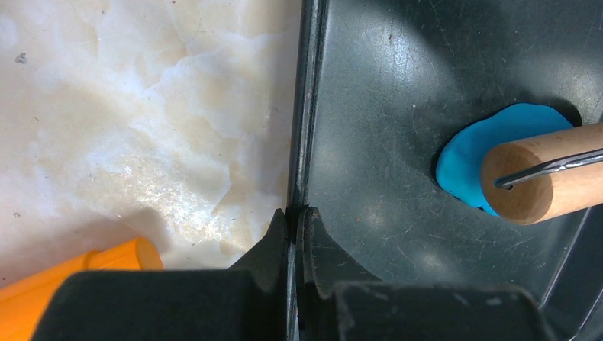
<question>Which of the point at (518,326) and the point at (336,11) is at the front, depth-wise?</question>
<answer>the point at (518,326)</answer>
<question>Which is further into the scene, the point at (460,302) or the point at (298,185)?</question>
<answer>the point at (298,185)</answer>
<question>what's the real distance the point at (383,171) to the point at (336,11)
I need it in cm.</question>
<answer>8.1cm</answer>
